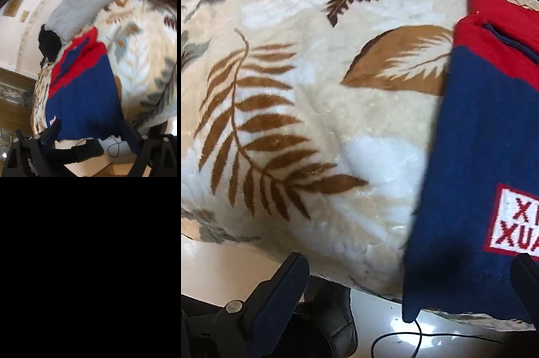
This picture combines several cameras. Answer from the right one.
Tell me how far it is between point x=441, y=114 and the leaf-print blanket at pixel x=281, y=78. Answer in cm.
12.1 centimetres
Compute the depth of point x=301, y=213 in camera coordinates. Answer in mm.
163 millimetres
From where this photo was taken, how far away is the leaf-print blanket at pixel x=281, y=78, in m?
0.168 metres
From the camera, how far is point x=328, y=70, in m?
0.175 metres
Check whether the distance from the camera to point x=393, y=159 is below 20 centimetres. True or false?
true
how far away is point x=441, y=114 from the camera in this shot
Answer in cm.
15.7 centimetres
